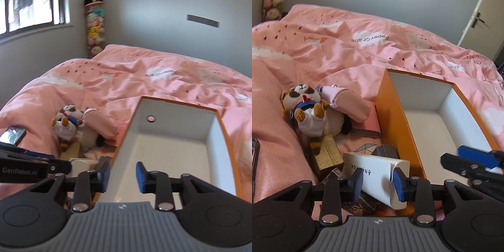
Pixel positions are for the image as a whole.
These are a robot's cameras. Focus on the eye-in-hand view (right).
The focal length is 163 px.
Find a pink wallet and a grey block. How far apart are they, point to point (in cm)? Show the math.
Pink wallet: at (369, 127), depth ≈ 35.0 cm
Grey block: at (386, 151), depth ≈ 26.0 cm
Gap in the image plane ≈ 5.3 cm
Depth gap = 35.0 - 26.0 = 9.0 cm
Straight-line distance = sqrt(gap in the image plane^2 + depth gap^2) = sqrt(5.3^2 + 9.0^2) = 10.4 cm
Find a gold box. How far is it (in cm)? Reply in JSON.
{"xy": [326, 155], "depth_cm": 24.8}
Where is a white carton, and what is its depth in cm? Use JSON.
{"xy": [373, 168], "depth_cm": 20.6}
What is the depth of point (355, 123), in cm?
33.9
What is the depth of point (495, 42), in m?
1.66
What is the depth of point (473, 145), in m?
0.35
